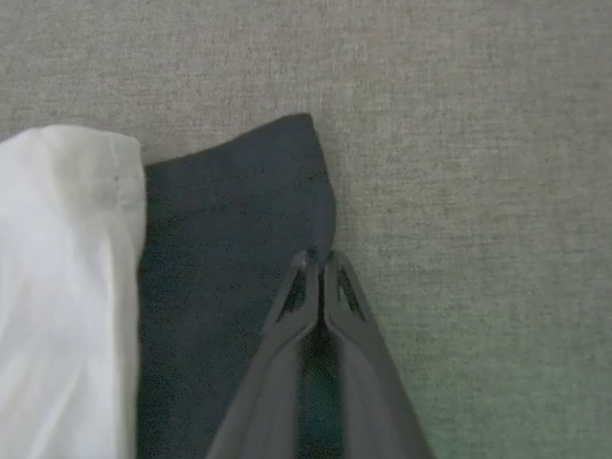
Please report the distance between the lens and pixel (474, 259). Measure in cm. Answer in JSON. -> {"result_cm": 10.8}
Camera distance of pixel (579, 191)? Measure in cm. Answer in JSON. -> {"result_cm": 10.8}
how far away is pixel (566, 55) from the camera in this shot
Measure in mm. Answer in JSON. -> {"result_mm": 116}
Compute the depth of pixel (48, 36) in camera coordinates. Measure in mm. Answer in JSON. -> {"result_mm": 139}
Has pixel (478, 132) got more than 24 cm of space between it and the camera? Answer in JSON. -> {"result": false}
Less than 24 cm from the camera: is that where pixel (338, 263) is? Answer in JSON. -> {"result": true}
